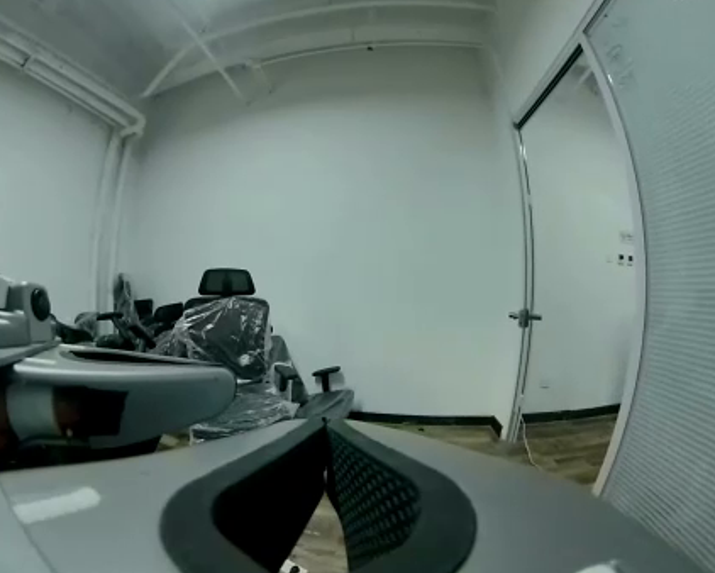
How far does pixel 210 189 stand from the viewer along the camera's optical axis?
1.90 m

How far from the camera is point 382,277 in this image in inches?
69.01

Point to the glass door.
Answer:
[546,277]

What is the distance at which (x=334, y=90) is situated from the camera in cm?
181.2

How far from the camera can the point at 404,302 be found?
1.73 m

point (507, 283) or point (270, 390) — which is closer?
point (270, 390)

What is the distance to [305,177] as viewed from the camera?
71.74 inches

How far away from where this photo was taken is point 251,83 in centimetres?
187.9

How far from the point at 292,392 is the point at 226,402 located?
3.861ft

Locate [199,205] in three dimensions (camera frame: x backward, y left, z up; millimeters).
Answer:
(-1908, 1344, 711)

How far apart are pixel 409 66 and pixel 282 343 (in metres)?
2.43

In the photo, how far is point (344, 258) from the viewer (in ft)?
5.84

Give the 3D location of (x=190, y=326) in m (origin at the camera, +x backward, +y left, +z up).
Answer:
(-1.148, 0.860, -0.202)

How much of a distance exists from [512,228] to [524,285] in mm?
414

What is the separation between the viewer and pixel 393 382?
172.6 centimetres

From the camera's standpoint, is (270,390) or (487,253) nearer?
(270,390)

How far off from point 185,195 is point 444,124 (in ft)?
7.29
